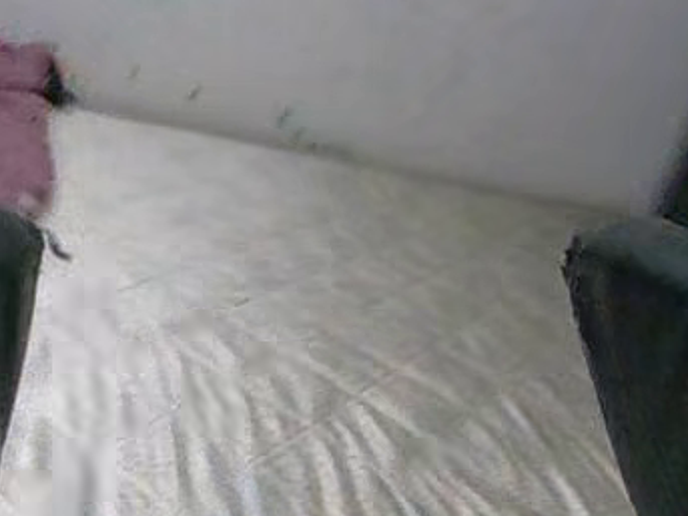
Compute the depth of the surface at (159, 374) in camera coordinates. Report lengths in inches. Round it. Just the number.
31
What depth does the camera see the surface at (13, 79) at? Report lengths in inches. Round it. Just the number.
48
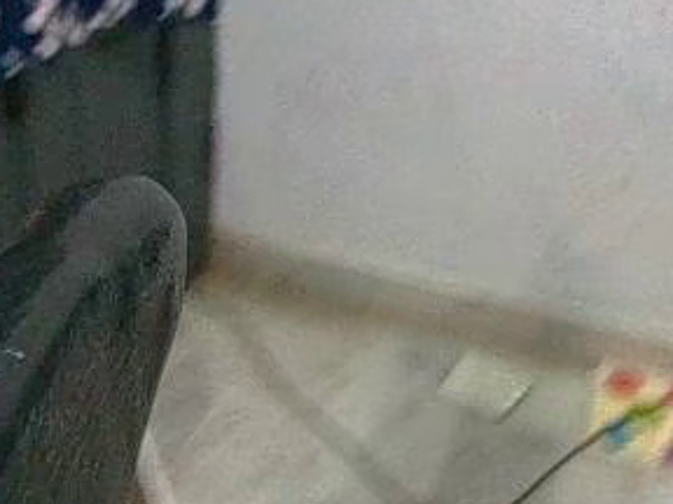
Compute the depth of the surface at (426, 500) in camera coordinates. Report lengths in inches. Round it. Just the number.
46
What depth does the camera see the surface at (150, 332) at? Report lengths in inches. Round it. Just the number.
4
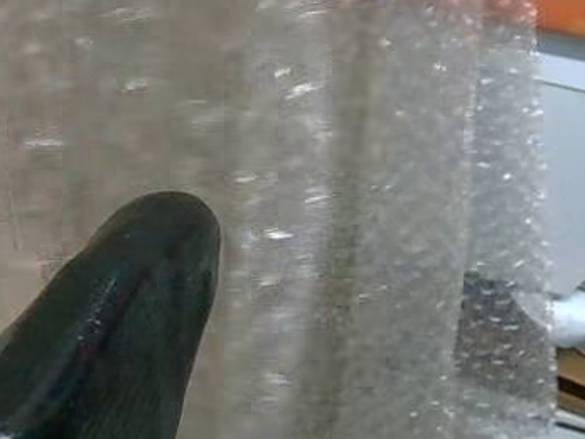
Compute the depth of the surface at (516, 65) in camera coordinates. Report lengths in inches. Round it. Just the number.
13
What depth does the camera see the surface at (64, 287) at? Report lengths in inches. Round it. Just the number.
3
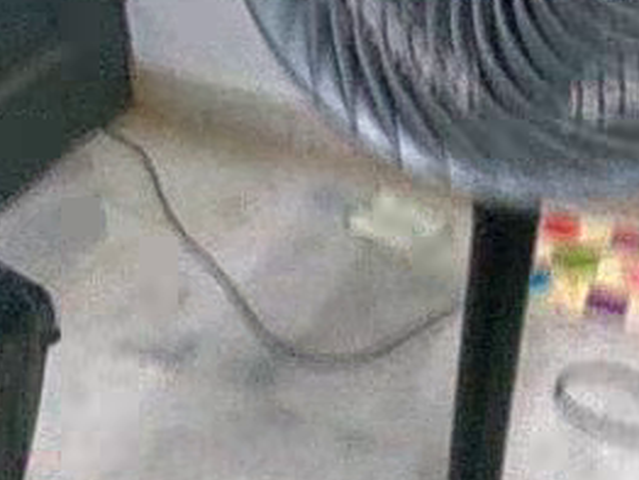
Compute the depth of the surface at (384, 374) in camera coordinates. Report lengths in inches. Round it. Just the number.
42
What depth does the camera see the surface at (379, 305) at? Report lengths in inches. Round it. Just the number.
45
